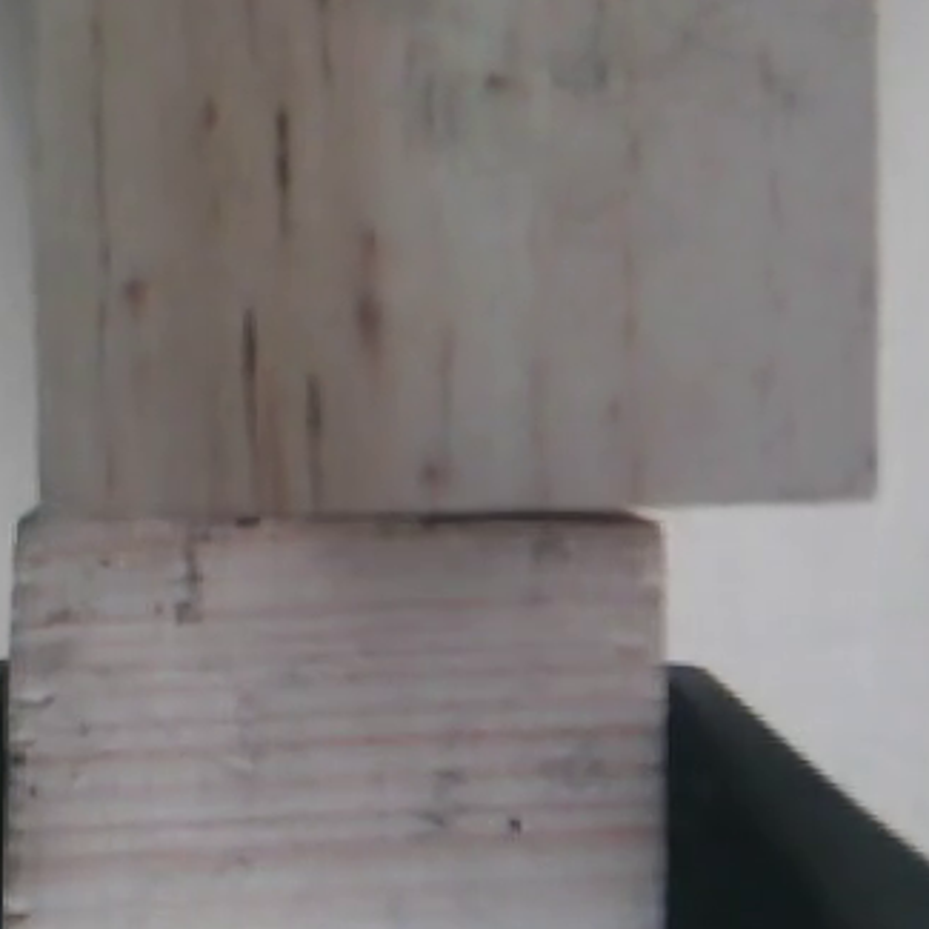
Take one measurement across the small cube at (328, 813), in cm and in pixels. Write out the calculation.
Actual span ~ 4.5 cm
Opposite edges: (7, 813), (661, 813)
Apparent span = 661 - 7 = 654 px
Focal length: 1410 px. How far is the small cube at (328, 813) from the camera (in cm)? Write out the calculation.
Distance = focal length * actual span / apparent span = 1410 * 4.5 / 654 = 9.7 cm
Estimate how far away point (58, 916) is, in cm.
9.4
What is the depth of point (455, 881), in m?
0.083
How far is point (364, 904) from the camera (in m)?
0.093
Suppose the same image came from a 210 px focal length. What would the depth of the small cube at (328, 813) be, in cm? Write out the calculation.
Distance = focal length * actual span / apparent span = 210 * 4.5 / 654 = 1.4 cm
